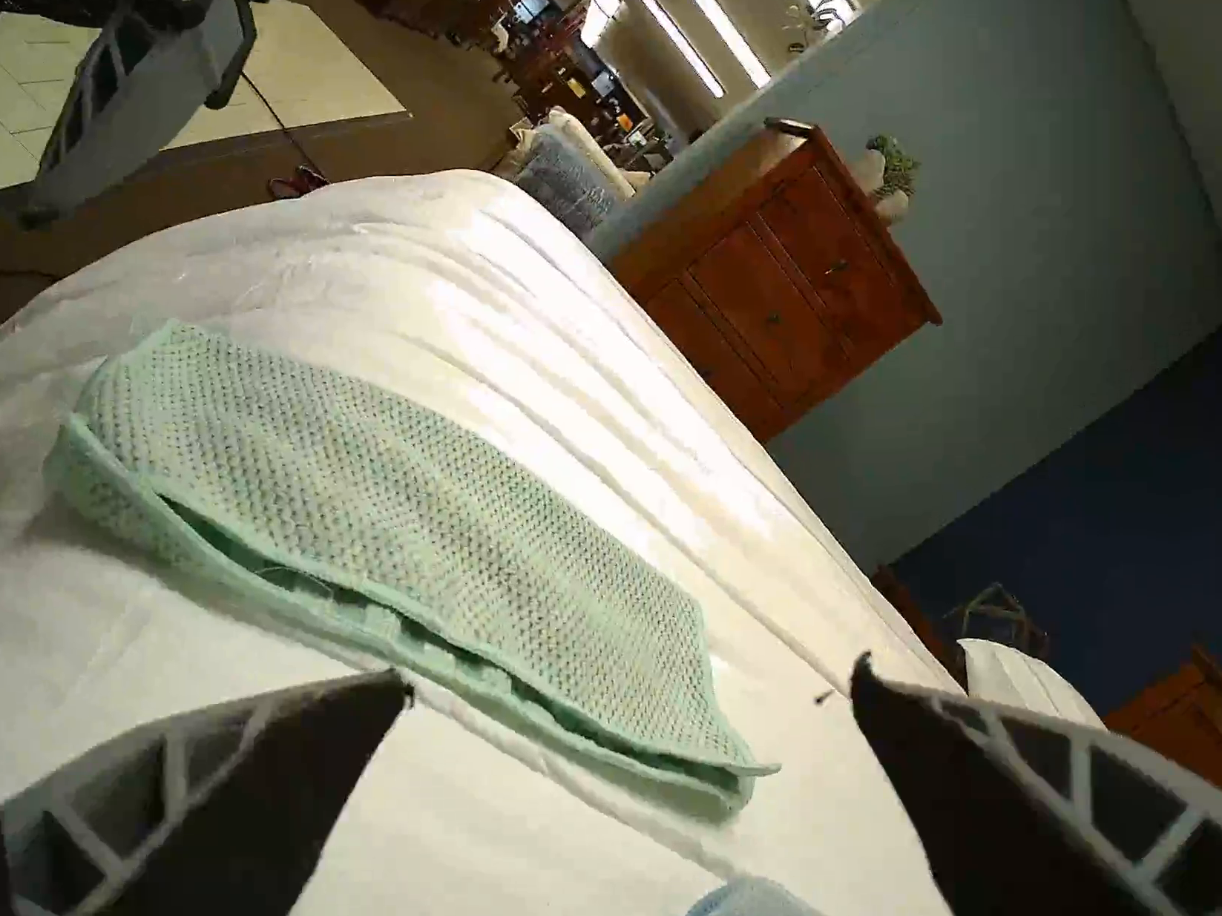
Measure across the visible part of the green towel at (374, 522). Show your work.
Real span ≈ 27.1 cm
Edge pixels: (86, 385), (712, 684)
Span in pixels = √((712 - 86)² + (684 - 385)²) = 694 px
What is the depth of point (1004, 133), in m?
2.129
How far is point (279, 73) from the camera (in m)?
2.859
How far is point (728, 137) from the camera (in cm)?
208.4
